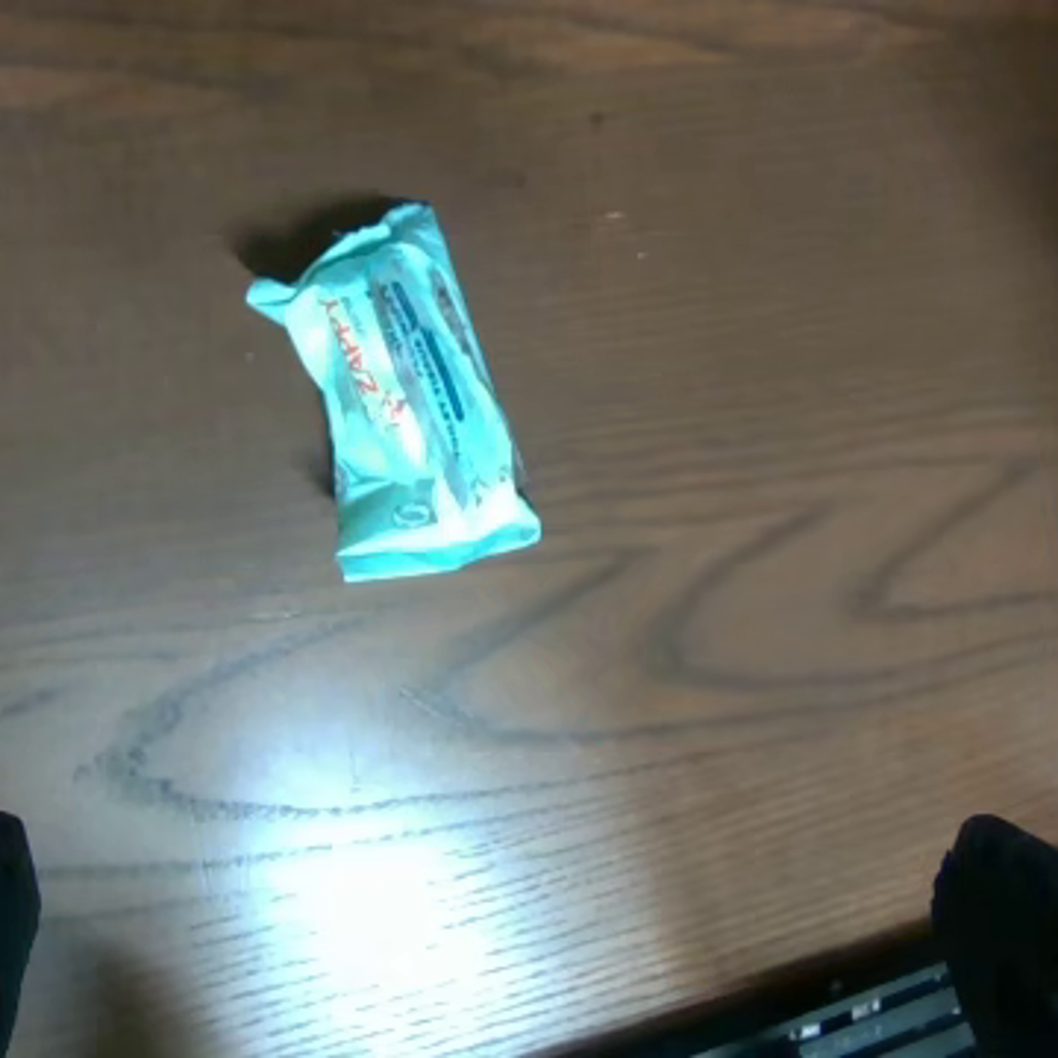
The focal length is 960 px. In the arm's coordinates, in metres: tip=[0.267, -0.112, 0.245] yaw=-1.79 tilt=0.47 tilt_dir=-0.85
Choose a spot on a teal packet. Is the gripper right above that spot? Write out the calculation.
Teal packet: at (371, 312)
Spot straight below the gripper: (274, 567)
Offset right in the picture ≈ 0.028 m
Offset up in the picture ≈ 0.085 m
Picture right, in the arm's axes = (cos(yaw), sin(yaw)) = (cos(-1.79), sin(-1.79)) = (-0.217, -0.976)
Picture up, in the arm's axes = (-sin(yaw), cos(yaw)) = (0.976, -0.217)
Move = offset right × picture right + offset up × picture up = 0.028 × (-0.217, -0.976) + 0.085 × (0.976, -0.217) = (0.077, -0.046) m
Target = tip + move = (0.267, -0.112) + (0.077, -0.046) = (0.344, -0.158) m
Distance to move = √(0.077² + (-0.046)²) = 0.090 m
Lined up (within 0.02 m)? 0.090 ≥ 0.02, so no
